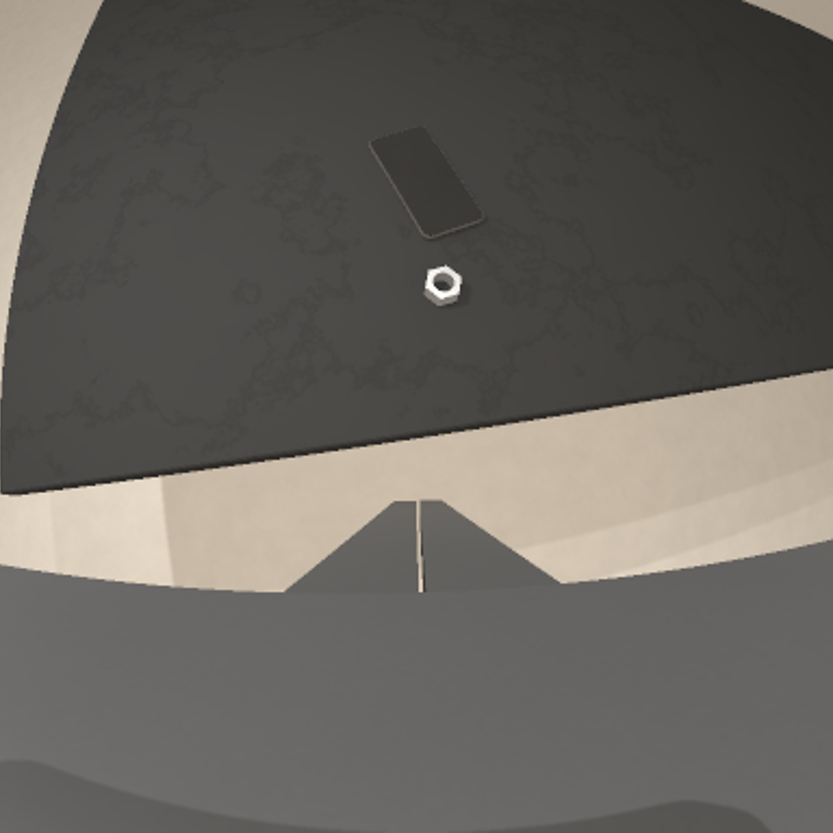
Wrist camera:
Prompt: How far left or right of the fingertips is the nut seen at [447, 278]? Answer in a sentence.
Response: The side offset from the fingertips to the nut seen at [447, 278] works out to 33mm to the right.

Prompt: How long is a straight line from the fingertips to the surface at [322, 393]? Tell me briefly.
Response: Straight-line range from the fingertips to the surface at [322, 393]: 301mm.

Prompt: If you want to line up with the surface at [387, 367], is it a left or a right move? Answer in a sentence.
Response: To bring the tool in line with the surface at [387, 367], nudge it left.

